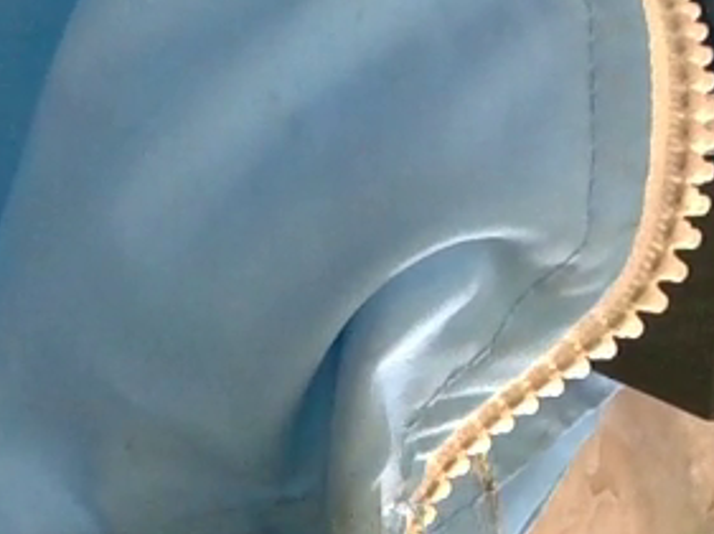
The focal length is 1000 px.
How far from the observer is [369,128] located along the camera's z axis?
0.096 metres

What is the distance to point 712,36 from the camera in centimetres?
26.0

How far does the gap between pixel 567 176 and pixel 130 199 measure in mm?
43

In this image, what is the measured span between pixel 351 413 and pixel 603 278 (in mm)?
29

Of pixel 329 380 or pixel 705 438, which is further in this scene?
pixel 705 438

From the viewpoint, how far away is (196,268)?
0.321ft

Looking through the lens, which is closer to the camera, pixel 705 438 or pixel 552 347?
pixel 552 347

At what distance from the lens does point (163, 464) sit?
10.0 cm

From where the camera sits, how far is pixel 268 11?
9.6 cm

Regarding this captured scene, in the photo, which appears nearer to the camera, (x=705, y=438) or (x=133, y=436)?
(x=133, y=436)

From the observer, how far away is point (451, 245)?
0.315 ft

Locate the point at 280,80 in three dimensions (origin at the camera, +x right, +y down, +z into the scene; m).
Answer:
(-0.007, -0.018, 0.096)

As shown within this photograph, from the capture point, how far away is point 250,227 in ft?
0.318

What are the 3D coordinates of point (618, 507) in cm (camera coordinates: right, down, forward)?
(10.8, 9.9, 41.1)

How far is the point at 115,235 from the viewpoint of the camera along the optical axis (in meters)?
0.099

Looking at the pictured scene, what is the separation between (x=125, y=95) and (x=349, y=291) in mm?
30

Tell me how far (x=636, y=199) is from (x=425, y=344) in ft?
0.083

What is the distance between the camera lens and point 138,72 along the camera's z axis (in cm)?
9.9

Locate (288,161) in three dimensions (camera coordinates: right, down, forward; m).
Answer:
(-0.007, -0.010, 0.097)

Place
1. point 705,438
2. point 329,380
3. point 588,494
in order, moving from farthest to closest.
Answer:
point 705,438 > point 588,494 > point 329,380

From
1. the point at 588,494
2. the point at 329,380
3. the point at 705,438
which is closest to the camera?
the point at 329,380
